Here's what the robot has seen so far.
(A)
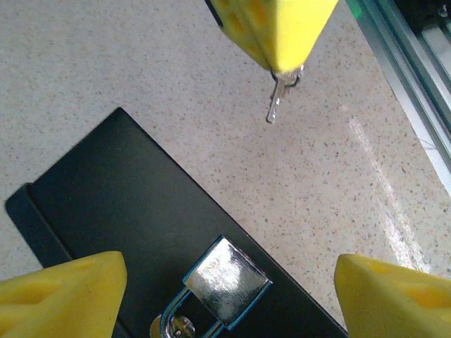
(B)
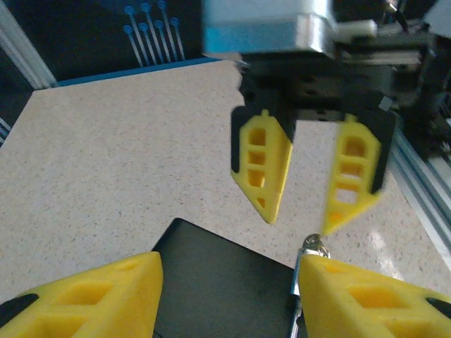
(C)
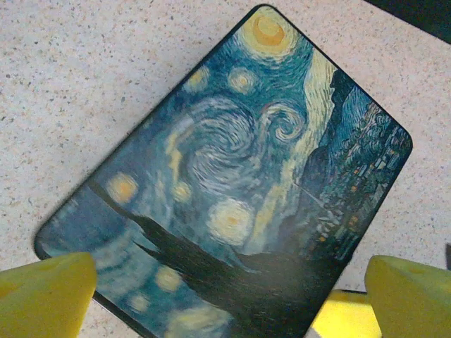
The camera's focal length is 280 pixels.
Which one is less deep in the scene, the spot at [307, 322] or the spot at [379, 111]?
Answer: The spot at [307, 322].
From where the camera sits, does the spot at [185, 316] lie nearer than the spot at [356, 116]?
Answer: Yes.
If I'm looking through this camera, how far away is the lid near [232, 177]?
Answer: Roughly 0.189 m.
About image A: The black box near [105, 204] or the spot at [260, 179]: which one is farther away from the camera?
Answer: The spot at [260, 179].
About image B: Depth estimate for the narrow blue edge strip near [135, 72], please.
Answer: Roughly 0.695 m.
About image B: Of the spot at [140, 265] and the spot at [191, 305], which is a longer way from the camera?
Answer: The spot at [191, 305].
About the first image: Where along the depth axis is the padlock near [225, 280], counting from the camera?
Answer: Roughly 0.114 m.
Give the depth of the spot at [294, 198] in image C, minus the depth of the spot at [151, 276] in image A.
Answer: 0.067 m.
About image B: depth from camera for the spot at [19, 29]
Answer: Roughly 0.609 m.
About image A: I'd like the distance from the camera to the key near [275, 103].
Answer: Roughly 0.127 m.
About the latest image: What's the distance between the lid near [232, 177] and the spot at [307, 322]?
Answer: Roughly 0.111 m.
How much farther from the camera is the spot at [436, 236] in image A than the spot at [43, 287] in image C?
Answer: 0.204 m.
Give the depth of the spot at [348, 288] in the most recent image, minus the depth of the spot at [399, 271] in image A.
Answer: 0.214 m.
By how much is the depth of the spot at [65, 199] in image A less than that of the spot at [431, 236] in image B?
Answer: 0.211 m.
